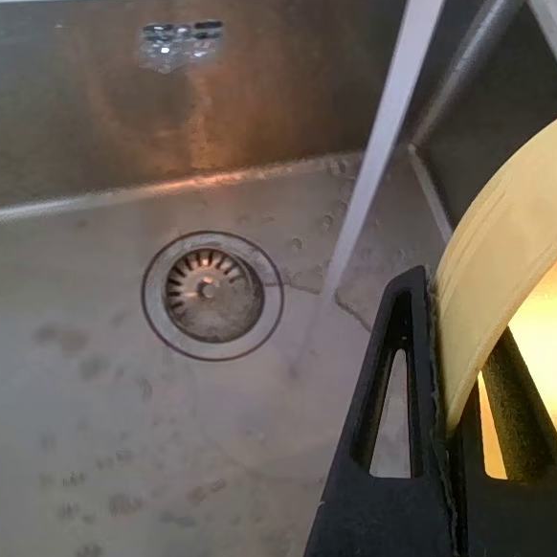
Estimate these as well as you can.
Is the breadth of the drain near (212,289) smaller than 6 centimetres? no
